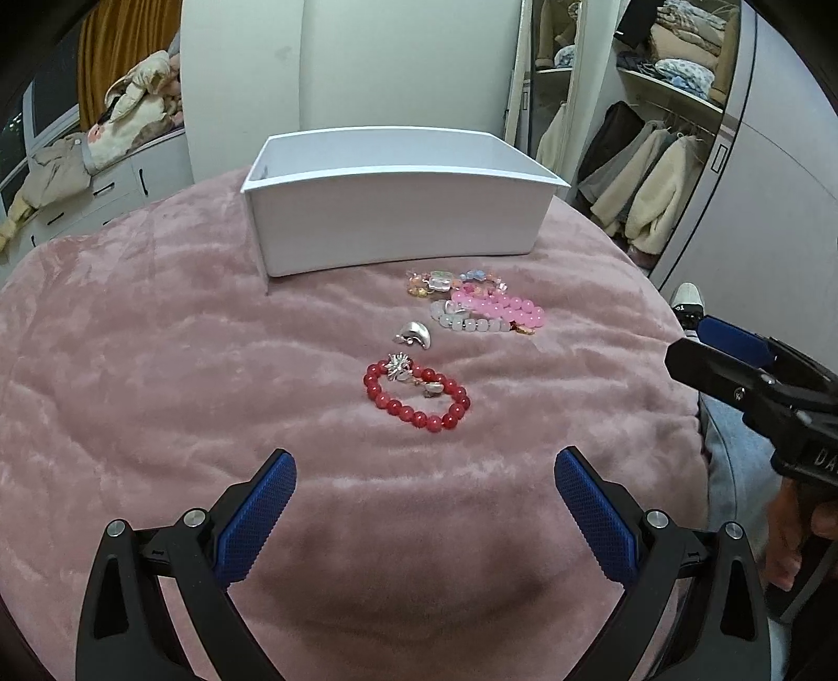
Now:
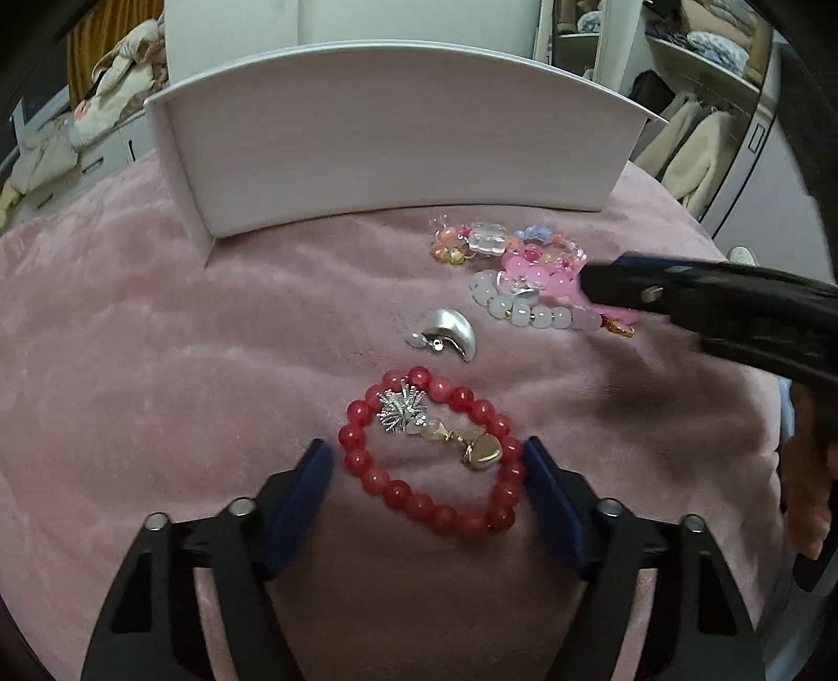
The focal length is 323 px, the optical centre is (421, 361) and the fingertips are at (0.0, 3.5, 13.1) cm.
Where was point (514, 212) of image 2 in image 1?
[462, 261]
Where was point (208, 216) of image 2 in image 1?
[269, 264]
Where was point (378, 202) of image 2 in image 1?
[376, 258]
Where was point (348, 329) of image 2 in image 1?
[362, 333]
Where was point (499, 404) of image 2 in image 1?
[444, 369]
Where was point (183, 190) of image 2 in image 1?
[257, 249]
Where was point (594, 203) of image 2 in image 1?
[521, 249]
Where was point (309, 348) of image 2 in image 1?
[340, 342]
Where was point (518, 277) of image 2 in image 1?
[457, 303]
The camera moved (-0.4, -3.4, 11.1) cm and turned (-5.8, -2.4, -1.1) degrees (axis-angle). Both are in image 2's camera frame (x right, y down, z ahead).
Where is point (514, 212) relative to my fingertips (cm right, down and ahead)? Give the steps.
In image 1: (462, 261)
Lens distortion: too large to triangulate
Depth by eye: about 18.5 cm
Right of the camera: about 5.9 cm
Down from the camera: about -9.6 cm
Offset = (right, down, depth) - fingertips = (5.9, -9.6, 18.5) - (0.0, 3.5, 13.1) = (5.9, -13.1, 5.4) cm
Would closing now pinch that exact spot? no
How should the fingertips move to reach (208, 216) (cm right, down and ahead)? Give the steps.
In image 1: (269, 264)
Lens distortion: too large to triangulate
Depth by eye: about 13.5 cm
Right of the camera: about -11.7 cm
Down from the camera: about -8.0 cm
Offset = (right, down, depth) - fingertips = (-11.7, -8.0, 13.5) - (0.0, 3.5, 13.1) = (-11.7, -11.5, 0.4) cm
Would closing now pinch that exact spot? no
